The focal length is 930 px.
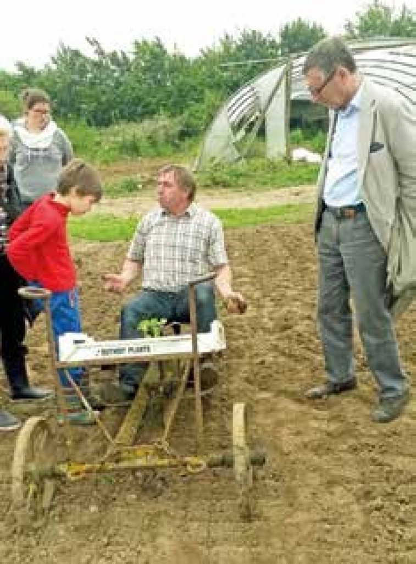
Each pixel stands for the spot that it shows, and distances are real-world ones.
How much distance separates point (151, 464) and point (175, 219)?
192 cm

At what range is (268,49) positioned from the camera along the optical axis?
103ft

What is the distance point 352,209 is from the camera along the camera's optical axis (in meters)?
5.05

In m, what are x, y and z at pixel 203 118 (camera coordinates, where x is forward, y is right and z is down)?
(26.53, -0.13, -4.66)

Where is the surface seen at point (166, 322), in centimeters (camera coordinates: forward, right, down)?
(548, -24, 24)

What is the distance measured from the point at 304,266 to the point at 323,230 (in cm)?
394

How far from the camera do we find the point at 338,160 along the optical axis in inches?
202

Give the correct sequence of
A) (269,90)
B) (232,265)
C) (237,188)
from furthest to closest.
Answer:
(269,90) > (237,188) > (232,265)

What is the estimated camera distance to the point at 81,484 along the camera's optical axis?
451 cm

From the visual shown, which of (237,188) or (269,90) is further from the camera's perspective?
(269,90)

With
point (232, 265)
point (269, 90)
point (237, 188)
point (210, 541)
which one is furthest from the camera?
point (269, 90)

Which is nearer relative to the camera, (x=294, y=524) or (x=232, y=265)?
(x=294, y=524)

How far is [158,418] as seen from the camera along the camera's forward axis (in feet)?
17.3

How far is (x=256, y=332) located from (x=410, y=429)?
2.26m

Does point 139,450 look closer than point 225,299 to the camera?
Yes

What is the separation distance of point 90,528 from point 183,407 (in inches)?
61.4

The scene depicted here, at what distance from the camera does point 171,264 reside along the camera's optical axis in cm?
551

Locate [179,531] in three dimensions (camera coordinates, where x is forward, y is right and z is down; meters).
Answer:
(3.95, -0.12, 1.06)

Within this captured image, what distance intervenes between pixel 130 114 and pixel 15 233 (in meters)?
23.9

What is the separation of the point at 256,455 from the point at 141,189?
47.8 feet

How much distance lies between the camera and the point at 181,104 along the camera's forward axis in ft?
92.7

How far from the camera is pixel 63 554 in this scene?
3.83m

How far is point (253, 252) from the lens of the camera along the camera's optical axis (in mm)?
10211
